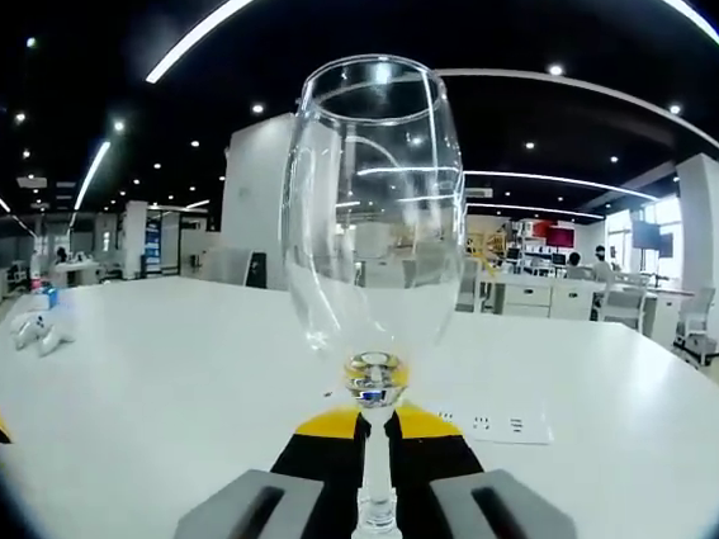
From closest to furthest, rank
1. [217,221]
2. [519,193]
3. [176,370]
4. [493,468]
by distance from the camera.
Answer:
1. [493,468]
2. [176,370]
3. [217,221]
4. [519,193]

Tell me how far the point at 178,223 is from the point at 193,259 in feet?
3.267

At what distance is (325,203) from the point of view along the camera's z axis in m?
0.085

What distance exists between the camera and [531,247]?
3923 mm

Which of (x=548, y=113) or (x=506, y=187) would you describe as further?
(x=506, y=187)

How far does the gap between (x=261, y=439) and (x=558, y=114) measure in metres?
3.713

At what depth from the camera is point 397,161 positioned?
84mm

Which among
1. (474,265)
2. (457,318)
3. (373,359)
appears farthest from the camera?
(474,265)

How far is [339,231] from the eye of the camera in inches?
3.32

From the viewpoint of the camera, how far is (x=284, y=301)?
94.0 cm

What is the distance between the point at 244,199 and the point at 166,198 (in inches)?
144.43

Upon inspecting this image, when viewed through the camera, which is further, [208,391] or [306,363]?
[306,363]

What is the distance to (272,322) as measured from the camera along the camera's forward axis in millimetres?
647

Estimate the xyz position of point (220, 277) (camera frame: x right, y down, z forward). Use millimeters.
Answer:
(-1080, 51, 1885)

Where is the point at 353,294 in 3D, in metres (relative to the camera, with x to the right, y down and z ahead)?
(-0.002, 0.008, 0.085)

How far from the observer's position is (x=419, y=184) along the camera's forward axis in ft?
0.278

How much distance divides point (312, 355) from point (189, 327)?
0.339m

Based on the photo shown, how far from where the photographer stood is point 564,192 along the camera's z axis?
154.89 inches

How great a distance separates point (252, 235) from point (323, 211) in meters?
2.762

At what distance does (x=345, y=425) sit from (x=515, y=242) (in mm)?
4978

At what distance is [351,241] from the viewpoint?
0.275ft

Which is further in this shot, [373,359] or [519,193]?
[519,193]

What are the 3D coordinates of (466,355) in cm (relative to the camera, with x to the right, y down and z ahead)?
(19.7, 16.0, 45.4)
